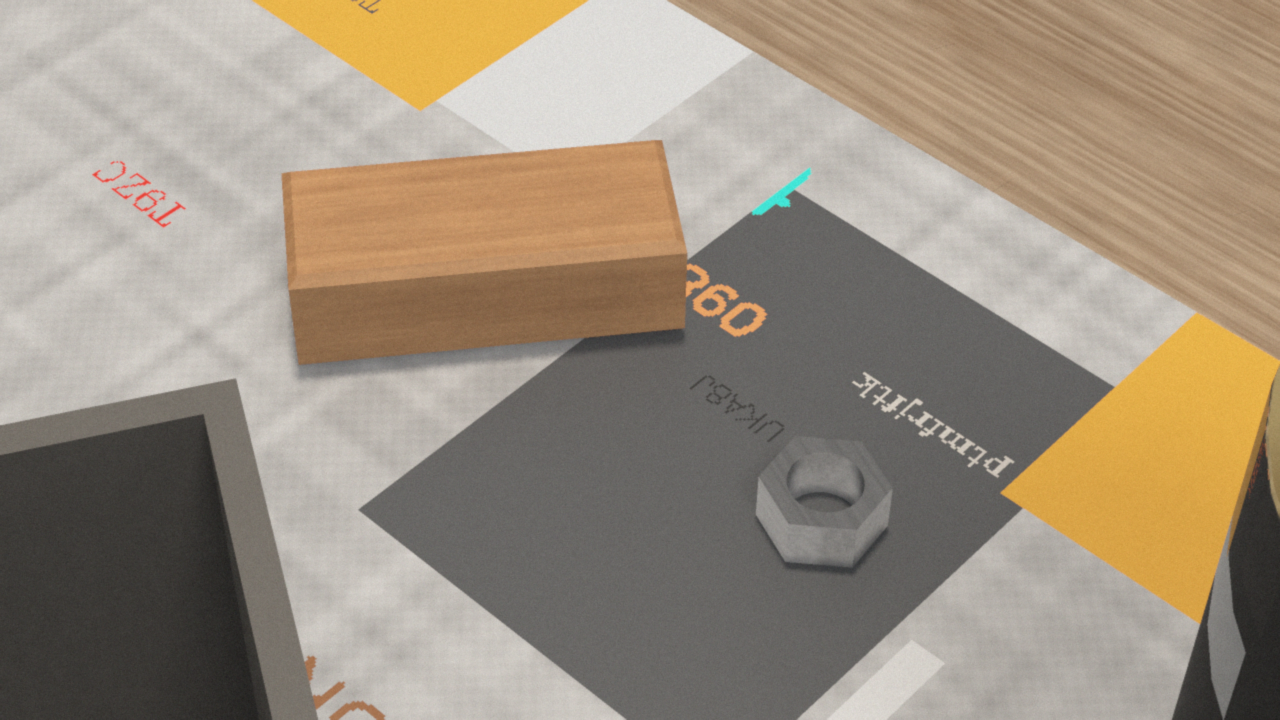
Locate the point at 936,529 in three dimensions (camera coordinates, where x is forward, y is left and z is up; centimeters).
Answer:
(33.8, -4.2, -2.4)

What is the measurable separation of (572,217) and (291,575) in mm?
67

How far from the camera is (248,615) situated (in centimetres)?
23.5

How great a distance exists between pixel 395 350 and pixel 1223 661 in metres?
0.165

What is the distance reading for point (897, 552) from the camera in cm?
33.5

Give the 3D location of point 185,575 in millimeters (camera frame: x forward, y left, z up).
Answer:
(268, 51, -24)

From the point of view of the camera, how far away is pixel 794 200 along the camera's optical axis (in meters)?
0.384

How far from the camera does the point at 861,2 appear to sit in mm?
1914

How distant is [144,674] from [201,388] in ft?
0.142

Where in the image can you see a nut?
(827, 475)

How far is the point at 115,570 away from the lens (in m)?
0.265

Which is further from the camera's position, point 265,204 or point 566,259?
point 265,204

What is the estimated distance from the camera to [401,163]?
14.22 inches

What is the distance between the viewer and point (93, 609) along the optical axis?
0.268 metres

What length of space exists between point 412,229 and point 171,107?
0.068 m

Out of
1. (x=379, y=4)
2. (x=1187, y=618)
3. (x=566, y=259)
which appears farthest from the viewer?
(x=379, y=4)

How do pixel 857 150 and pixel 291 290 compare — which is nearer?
pixel 291 290

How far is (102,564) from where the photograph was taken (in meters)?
0.263
